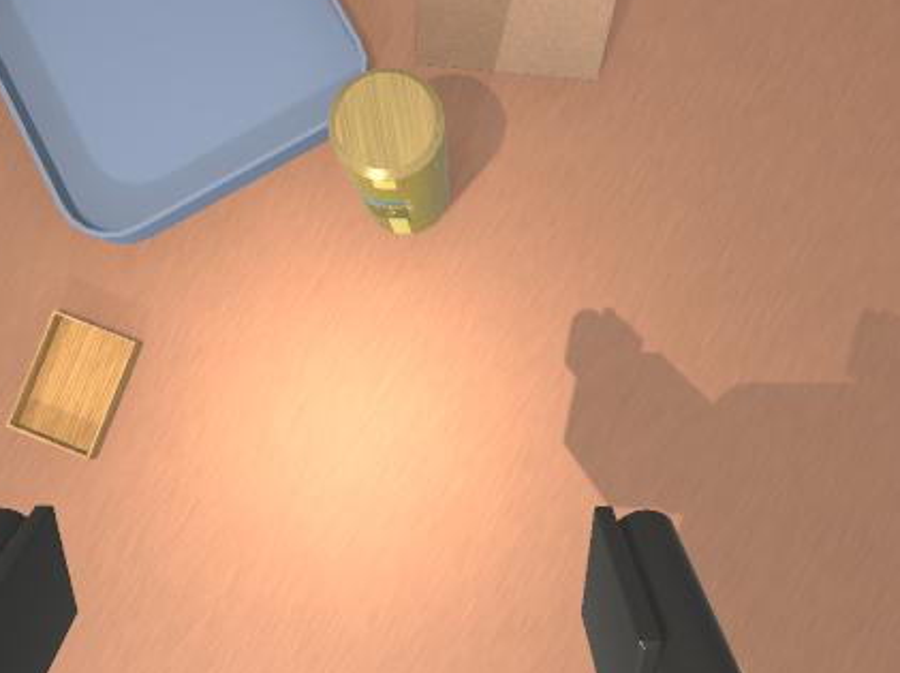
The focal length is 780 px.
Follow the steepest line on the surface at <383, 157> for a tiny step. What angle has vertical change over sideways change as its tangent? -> about 1 deg
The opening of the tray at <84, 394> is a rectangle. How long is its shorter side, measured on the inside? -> about 0.052 meters
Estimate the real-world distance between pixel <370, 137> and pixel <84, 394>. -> about 0.261 meters
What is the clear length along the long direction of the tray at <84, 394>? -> about 0.072 meters
